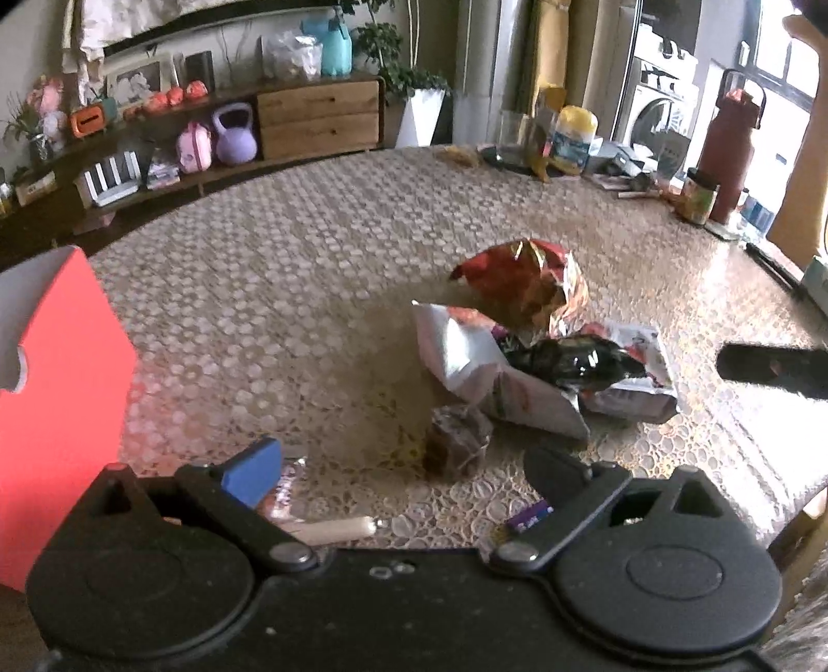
[request] Which way should the camera pan to bring the black packet @ (575, 362) to the middle of the frame: left or right?
[A] right
[B] left
[reply] A
[request] Which side of the small stick @ (331, 530), right or left in the camera view, faces away from the black packet @ (575, 362)?
[A] right
[B] left
[reply] B
